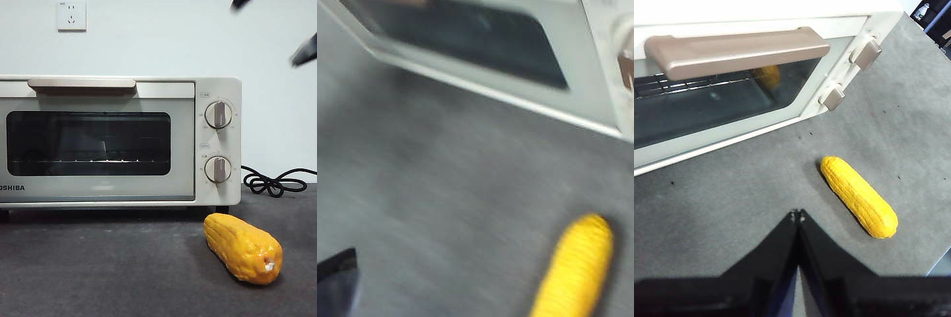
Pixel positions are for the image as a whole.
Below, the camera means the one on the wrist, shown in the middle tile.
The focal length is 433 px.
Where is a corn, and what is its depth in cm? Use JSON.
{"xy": [569, 299], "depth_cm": 30.4}
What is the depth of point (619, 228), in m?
0.333
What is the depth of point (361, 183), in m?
0.431
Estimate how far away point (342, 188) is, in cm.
43.7
